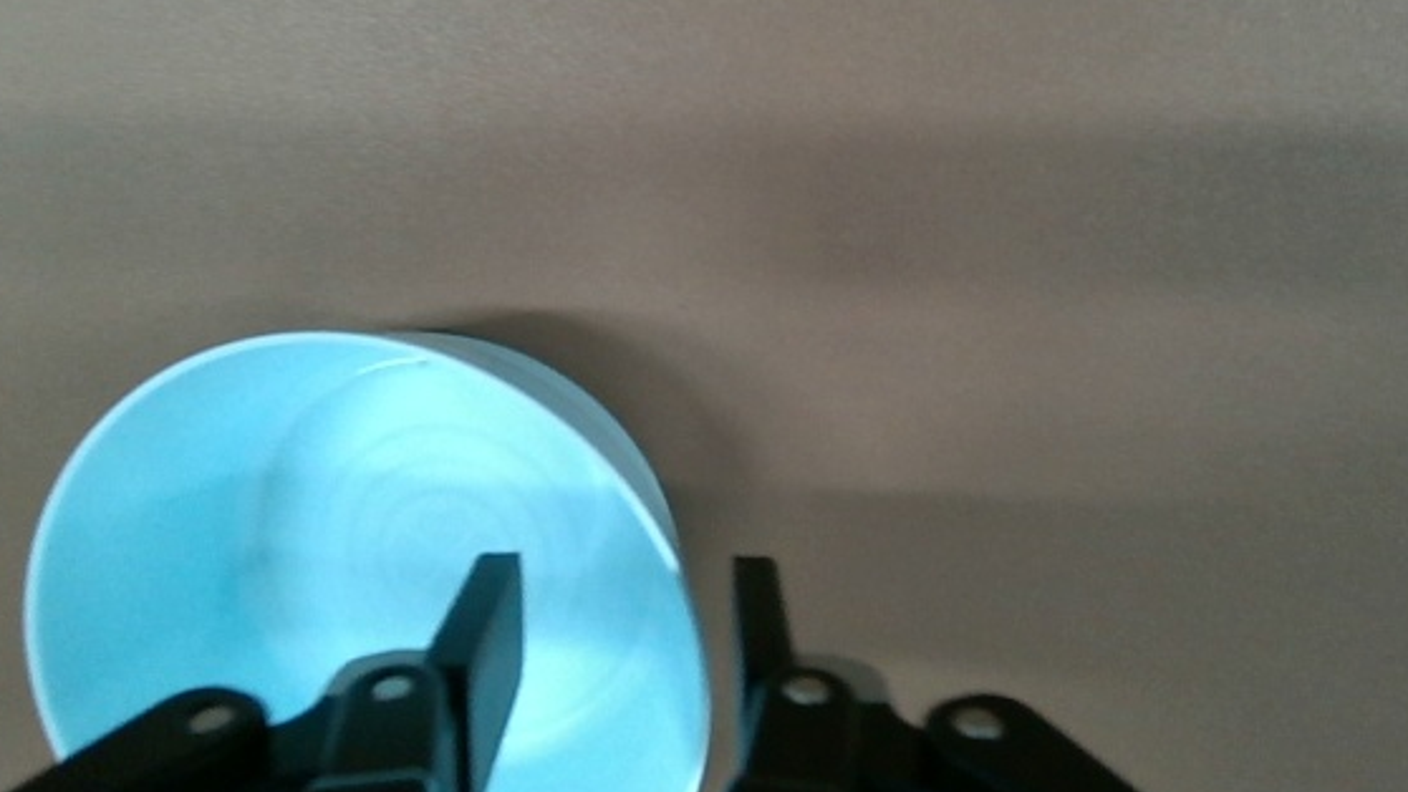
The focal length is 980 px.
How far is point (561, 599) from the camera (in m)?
0.194
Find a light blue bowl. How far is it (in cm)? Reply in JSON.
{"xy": [276, 513], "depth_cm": 18.9}
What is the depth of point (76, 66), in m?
0.197
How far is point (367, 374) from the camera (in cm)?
18.5
